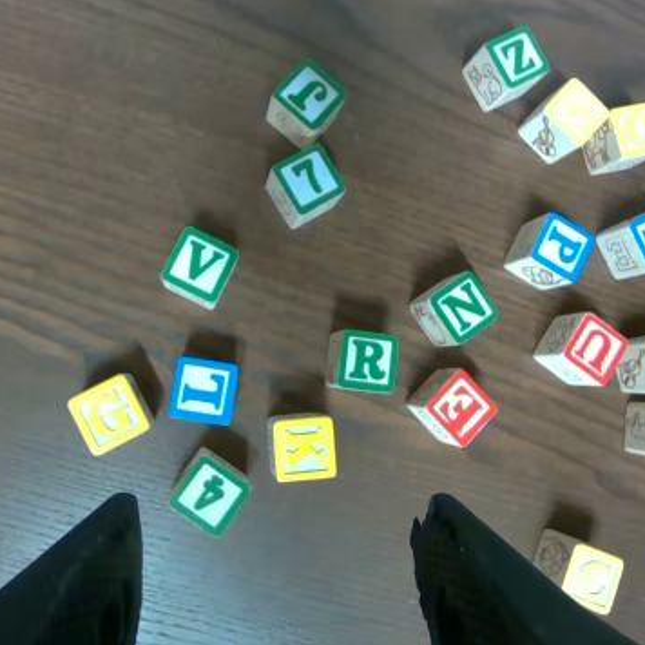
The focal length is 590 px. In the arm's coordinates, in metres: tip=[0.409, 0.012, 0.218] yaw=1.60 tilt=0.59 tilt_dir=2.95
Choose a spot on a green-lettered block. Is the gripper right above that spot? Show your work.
Green-lettered block: at (212, 486)
Where the gripper would land: (213, 431)
Error right in the image ≈ -0.001 m
Error up in the image ≈ -0.024 m
Image right, in the arm's axes = (cos(yaw), sin(yaw)) = (cos(1.60), sin(1.60)) = (-0.029, 1.000)
Image up, in the arm's axes = (-sin(yaw), cos(yaw)) = (-1.000, -0.029)
Move = error right × image right + error up × image up = -0.001 × (-0.029, 1.000) + (-0.024) × (-1.000, -0.029) = (0.024, 0.000) m
Goal = tip + move = (0.409, 0.012) + (0.024, 0.000) = (0.433, 0.012) m
Length of the move = √(0.024² + 0.000²) = 0.024 m
Lined up (within 0.02 m)? 0.024 ≥ 0.02, so no
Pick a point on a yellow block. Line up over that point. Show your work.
Yellow block: at (113, 417)
Where the gripper would land: (213, 431)
Error right in the image ≈ -0.049 m
Error up in the image ≈ 0.008 m
Image right, in the arm's axes = (cos(yaw), sin(yaw)) = (cos(1.60), sin(1.60)) = (-0.029, 1.000)
Image up, in the arm's axes = (-sin(yaw), cos(yaw)) = (-1.000, -0.029)
Move = error right × image right + error up × image up = -0.049 × (-0.029, 1.000) + 0.008 × (-1.000, -0.029) = (-0.007, -0.049) m
Goal = tip + move = (0.409, 0.012) + (-0.007, -0.049) = (0.402, -0.037) m
Length of the move = √((-0.007)² + (-0.049)²) = 0.049 m
Already lined up (within 0.02 m)? 0.049 ≥ 0.02, so no
